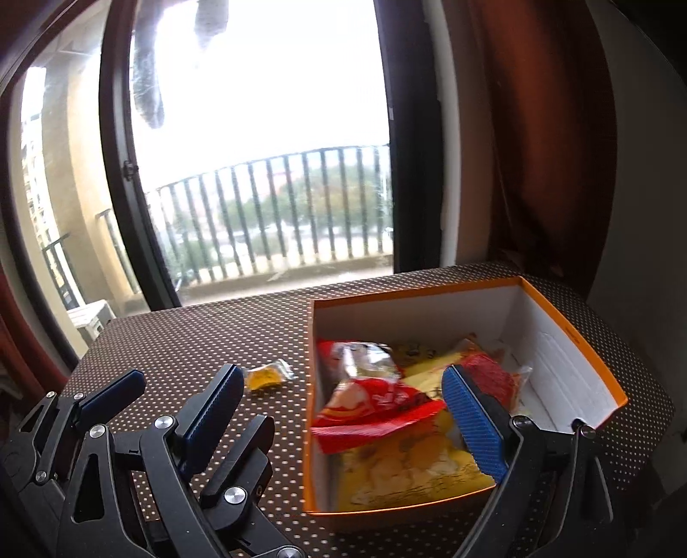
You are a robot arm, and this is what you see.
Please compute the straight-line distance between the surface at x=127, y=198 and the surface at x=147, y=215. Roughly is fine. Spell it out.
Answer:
Eighty-four millimetres.
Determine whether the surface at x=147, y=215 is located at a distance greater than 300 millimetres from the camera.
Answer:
Yes.
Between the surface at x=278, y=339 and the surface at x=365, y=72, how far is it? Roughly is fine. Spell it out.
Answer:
Six hundred seventeen millimetres.
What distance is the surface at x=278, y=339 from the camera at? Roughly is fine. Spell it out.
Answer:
Four hundred twenty-two millimetres.
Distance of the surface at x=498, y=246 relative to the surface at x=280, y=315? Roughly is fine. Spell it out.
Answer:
Five hundred fifteen millimetres.
